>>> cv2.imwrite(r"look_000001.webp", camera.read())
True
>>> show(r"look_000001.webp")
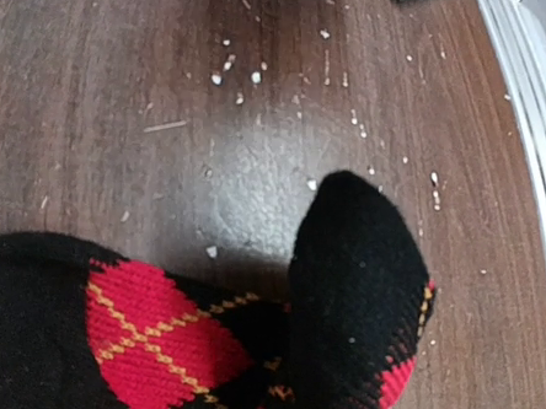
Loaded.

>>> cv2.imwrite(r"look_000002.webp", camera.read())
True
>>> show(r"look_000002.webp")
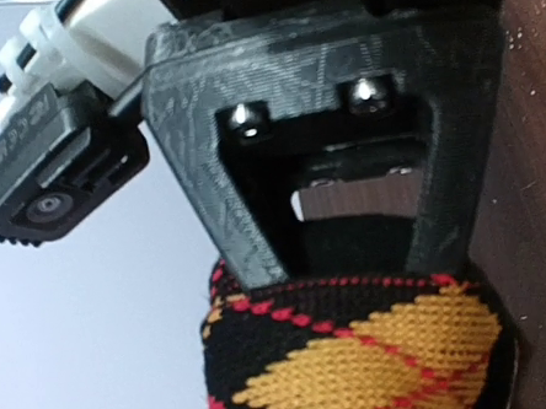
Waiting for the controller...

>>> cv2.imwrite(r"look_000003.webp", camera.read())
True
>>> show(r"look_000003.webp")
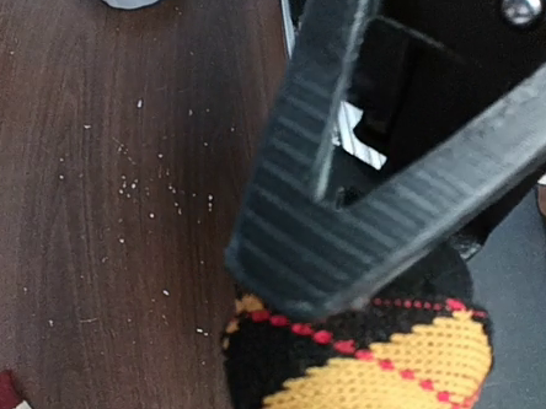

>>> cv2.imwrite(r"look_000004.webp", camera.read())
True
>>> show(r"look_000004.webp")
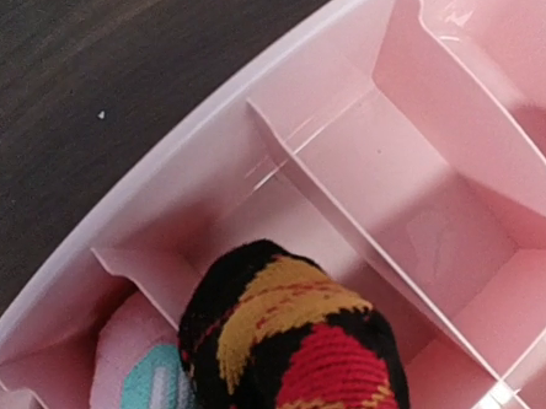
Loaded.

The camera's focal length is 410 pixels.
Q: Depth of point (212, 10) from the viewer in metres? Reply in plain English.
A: The distance between the lens and point (212, 10) is 0.196 metres.
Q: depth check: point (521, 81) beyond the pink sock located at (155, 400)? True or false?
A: true
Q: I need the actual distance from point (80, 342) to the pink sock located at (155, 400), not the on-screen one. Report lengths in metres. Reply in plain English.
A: Taking depth into account, point (80, 342) and the pink sock located at (155, 400) are 0.064 metres apart.
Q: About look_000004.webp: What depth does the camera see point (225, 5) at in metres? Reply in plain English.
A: Looking through the camera, point (225, 5) is about 0.195 metres away.
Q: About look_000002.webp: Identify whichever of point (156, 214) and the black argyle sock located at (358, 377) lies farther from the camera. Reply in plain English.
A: Measured from the camera, the farther of point (156, 214) and the black argyle sock located at (358, 377) is point (156, 214).
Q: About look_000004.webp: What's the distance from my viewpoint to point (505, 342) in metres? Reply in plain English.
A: Along the camera's viewing axis, point (505, 342) is 0.122 metres out.
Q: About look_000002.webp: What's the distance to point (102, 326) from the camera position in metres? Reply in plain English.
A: Point (102, 326) is at a depth of 0.625 metres.
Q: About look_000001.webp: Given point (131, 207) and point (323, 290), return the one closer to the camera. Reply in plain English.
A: Between point (323, 290) and point (131, 207), the nearer to the camera turns out to be point (323, 290).
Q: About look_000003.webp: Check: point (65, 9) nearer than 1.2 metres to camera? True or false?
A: true
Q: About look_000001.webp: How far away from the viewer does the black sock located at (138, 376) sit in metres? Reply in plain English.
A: Along the camera's viewing axis, the black sock located at (138, 376) is 0.086 metres out.
